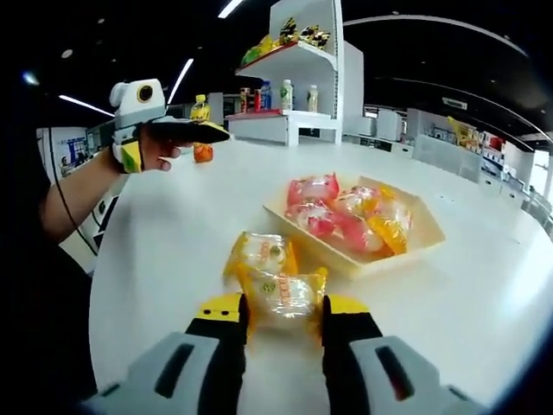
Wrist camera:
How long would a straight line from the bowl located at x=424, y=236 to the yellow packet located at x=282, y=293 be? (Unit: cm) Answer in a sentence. The distance of the bowl located at x=424, y=236 from the yellow packet located at x=282, y=293 is about 17.6 cm.
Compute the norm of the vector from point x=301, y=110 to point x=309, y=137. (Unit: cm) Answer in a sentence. Point x=309, y=137 lies at a distance from point x=301, y=110 of about 24.7 cm.
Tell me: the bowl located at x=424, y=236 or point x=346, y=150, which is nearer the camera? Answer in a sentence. Weighing the bowl located at x=424, y=236 against point x=346, y=150 for camera distance, the nearer is the bowl located at x=424, y=236.
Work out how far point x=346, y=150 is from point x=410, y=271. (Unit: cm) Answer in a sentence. In the real scene, point x=346, y=150 and point x=410, y=271 are separated by 72.3 cm, point to point.
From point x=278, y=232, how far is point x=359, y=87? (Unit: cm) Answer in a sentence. The distance of point x=278, y=232 from point x=359, y=87 is about 337.5 cm.
